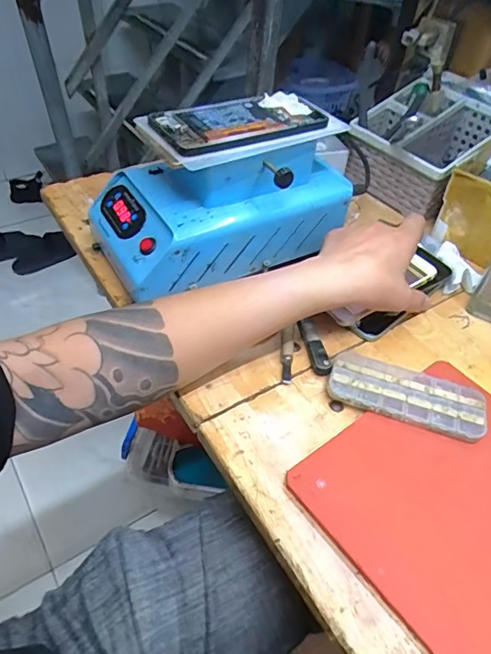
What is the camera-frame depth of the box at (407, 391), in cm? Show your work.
Edge pixels: (329, 374), (487, 423)
Physical size across the view ≈ 13.9 cm
Size in the image = √((487 − 329)² + (423 − 374)²) = 165 px
Focal length ≈ 480 px
Depth = focal length × physical size ÷ size in the image = 480 × 13.9 ÷ 165 = 40.4 cm
